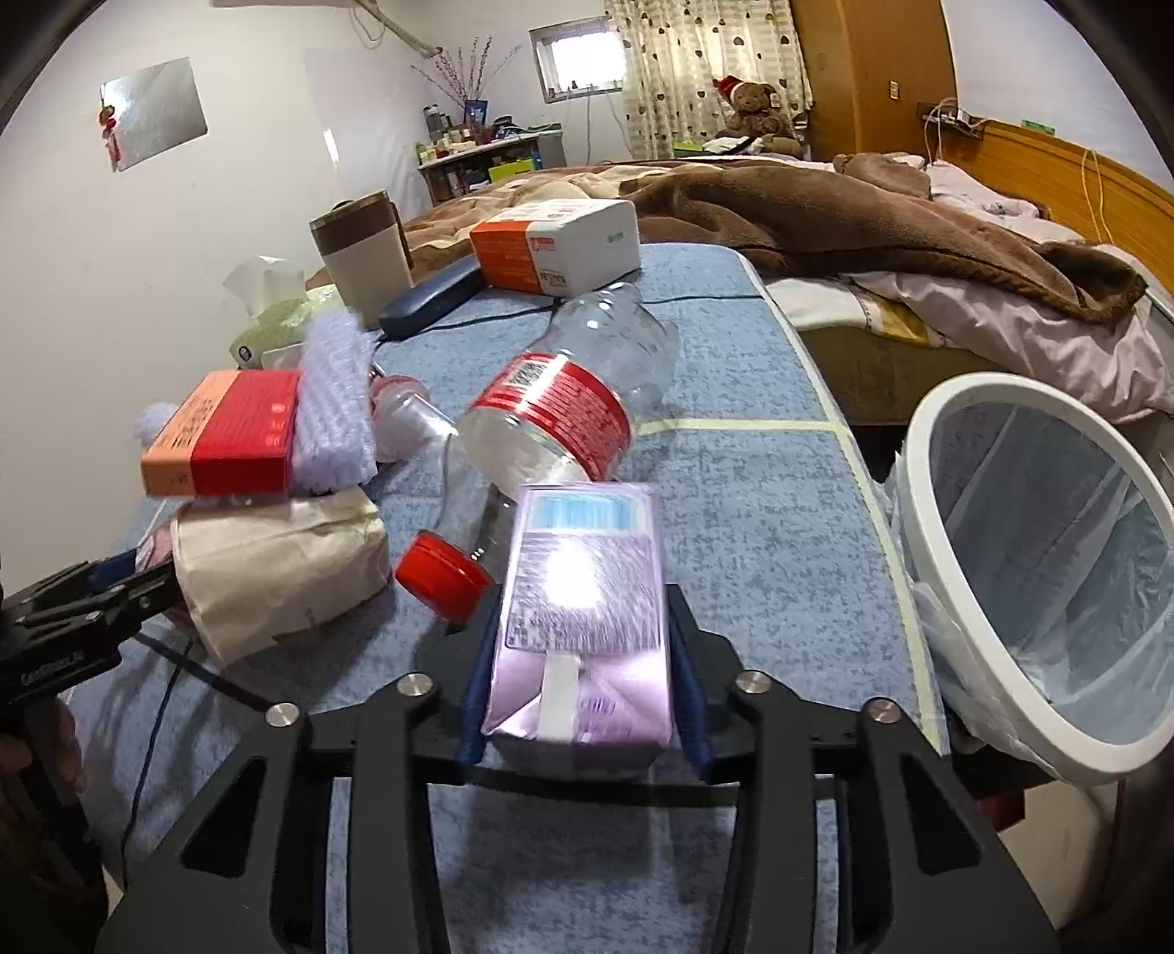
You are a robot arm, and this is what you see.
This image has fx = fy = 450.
Q1. Towing the tall mug and the plastic bottle at (x=560, y=415) away from the lens together, is the tall mug the trailing one?
A1. no

Q2. From the camera's angle, does the tall mug head right if it's pushed away from the plastic bottle at (x=560, y=415)?
A2. no

Q3. Seen from the camera, which direction should I sweep my arm to get from the plastic bottle at (x=560, y=415) over to the tall mug: right or left?
A3. left

Q4. With a depth crop keeping only points farther than some threshold, which of the tall mug or the plastic bottle at (x=560, y=415) could be kept while the other is removed?
A4. the tall mug

